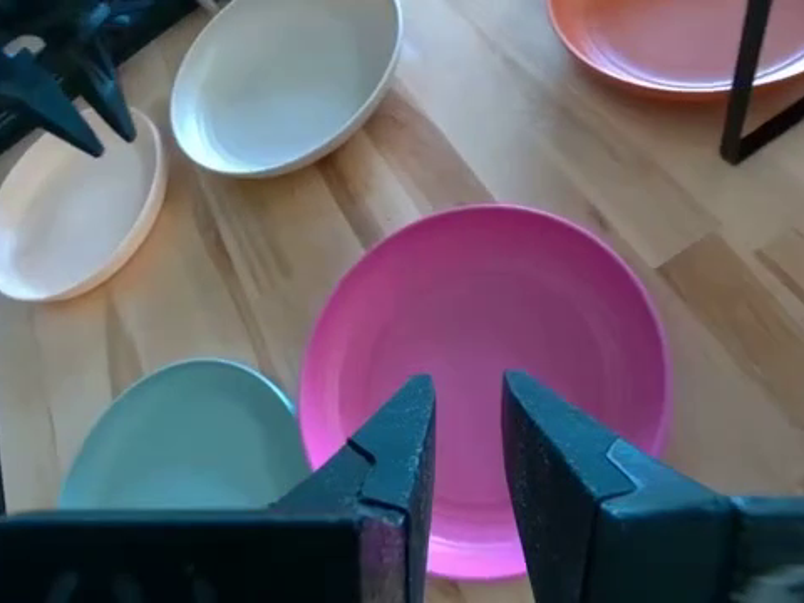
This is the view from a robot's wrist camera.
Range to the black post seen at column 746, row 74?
248 millimeters
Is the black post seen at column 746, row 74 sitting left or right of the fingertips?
right
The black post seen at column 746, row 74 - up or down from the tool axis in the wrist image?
up
